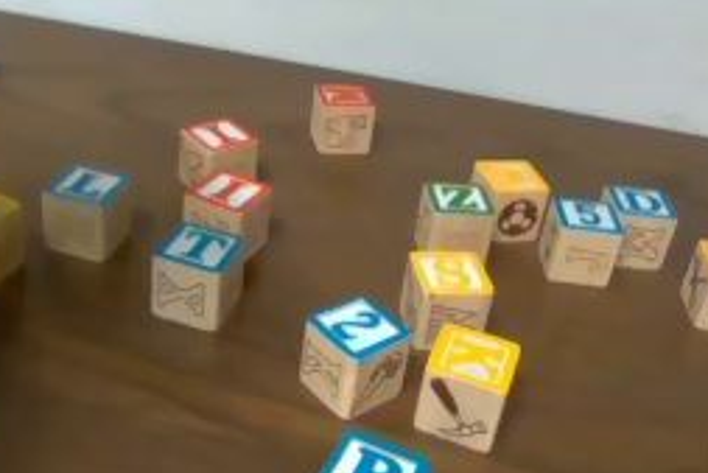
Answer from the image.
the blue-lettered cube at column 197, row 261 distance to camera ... 36.3 centimeters
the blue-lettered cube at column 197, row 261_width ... 3.8 centimeters
